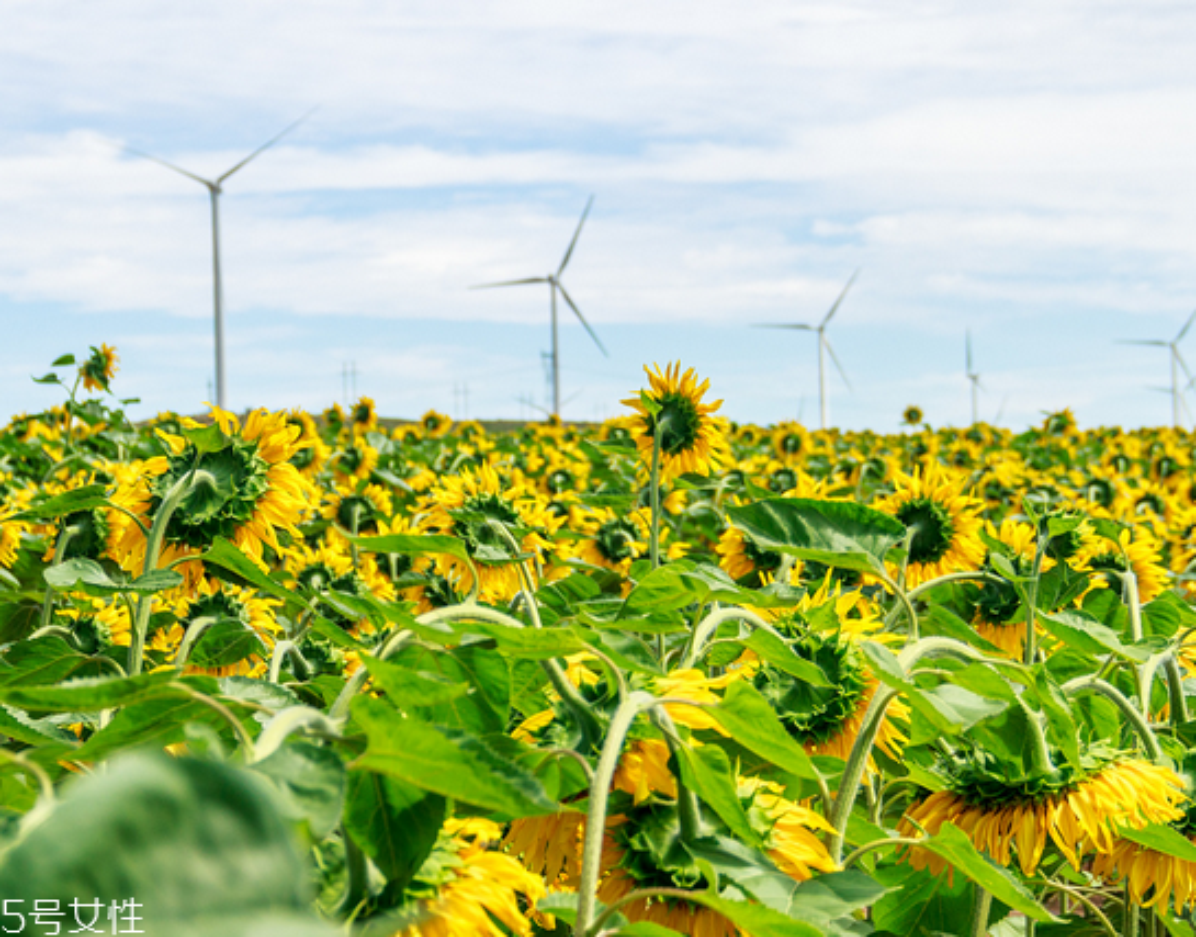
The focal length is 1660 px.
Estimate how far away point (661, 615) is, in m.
1.515
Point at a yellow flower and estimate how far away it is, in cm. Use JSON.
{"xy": [1054, 815], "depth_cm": 160.1}
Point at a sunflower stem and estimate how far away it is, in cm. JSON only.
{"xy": [152, 565], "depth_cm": 202.6}
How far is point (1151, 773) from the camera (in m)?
1.596
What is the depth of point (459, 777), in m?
1.103
